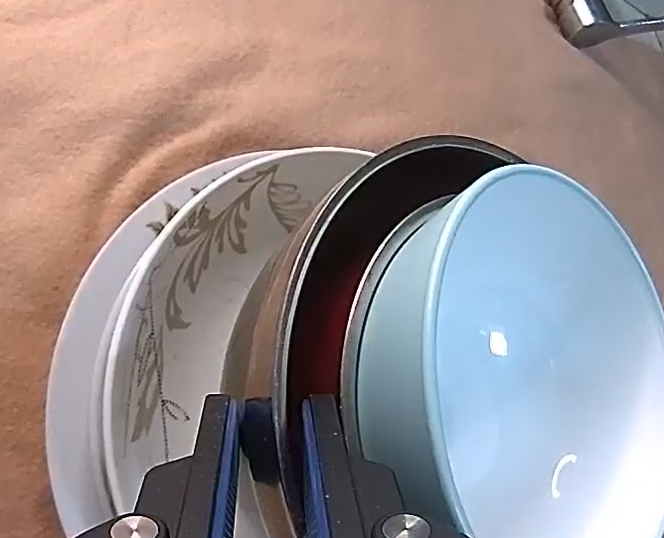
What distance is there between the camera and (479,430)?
5.46 inches

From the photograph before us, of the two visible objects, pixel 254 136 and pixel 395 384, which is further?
pixel 254 136

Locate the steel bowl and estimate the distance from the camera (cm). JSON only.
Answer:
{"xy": [281, 290], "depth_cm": 12.0}

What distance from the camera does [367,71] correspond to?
0.295 meters

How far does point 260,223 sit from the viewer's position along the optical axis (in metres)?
0.196

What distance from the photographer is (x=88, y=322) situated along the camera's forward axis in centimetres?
16.9

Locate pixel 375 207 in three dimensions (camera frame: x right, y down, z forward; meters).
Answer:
(0.010, -0.015, 0.146)

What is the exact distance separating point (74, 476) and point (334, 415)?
8.7cm

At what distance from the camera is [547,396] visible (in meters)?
0.153

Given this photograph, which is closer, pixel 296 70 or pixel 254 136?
pixel 254 136

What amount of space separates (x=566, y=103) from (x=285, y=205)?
0.945 ft

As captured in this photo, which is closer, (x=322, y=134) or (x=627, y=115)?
(x=322, y=134)

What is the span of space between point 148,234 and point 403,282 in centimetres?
10.0

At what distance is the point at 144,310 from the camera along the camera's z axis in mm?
157

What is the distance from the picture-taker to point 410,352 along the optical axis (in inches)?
4.24

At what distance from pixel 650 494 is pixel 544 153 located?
0.866 ft

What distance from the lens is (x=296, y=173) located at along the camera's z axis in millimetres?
200

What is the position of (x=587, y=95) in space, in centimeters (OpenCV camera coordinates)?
(19.8, -13.0, 42.5)
